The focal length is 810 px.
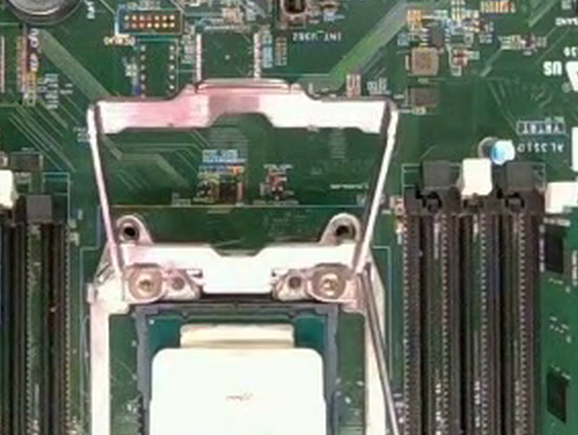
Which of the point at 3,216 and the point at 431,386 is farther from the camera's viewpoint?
the point at 431,386

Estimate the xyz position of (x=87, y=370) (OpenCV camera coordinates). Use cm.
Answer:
(-5.2, 3.9, 20.8)

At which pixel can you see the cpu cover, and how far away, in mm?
(158, 113), 156 mm

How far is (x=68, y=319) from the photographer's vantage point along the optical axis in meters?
0.207

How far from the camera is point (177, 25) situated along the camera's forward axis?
20.6 cm

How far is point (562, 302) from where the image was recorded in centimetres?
20.0

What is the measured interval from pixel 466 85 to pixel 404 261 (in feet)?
0.159

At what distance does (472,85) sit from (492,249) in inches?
1.67

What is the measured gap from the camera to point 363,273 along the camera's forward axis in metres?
0.209

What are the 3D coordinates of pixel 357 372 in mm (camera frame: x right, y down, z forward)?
(17, 39, 212)

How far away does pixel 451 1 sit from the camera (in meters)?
0.213

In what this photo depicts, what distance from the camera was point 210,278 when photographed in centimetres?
20.5

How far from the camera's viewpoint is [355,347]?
8.33 inches

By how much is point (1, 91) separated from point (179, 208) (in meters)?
0.056

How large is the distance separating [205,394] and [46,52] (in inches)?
3.79

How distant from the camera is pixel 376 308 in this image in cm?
20.7
